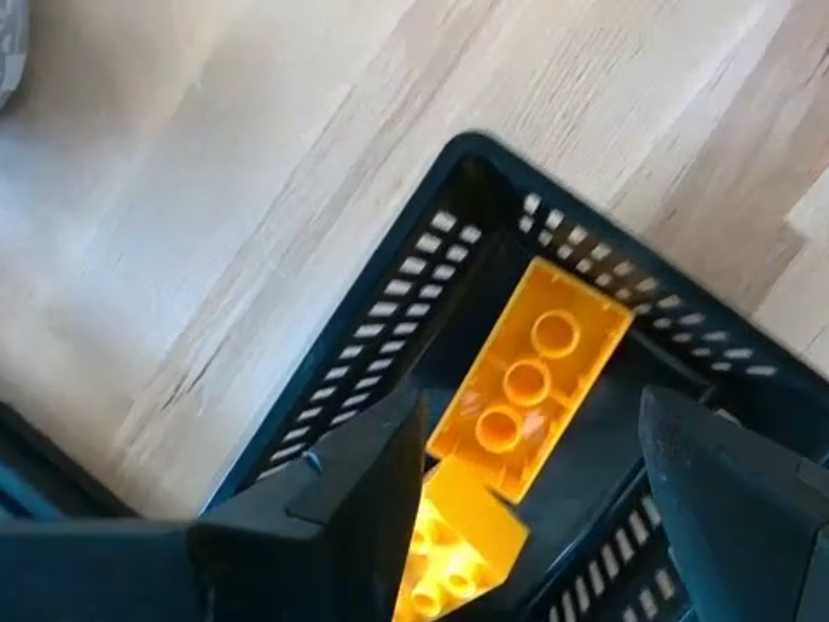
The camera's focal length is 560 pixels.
If objects in the photo were listed from top to bottom, which of the yellow block at 471,536 or the small orange block at 559,331 would come earlier?
Answer:
the small orange block
Treating the picture as a map oriented with north at the top, which is further south: the small orange block at 559,331 or the yellow block at 471,536?
Answer:
the yellow block
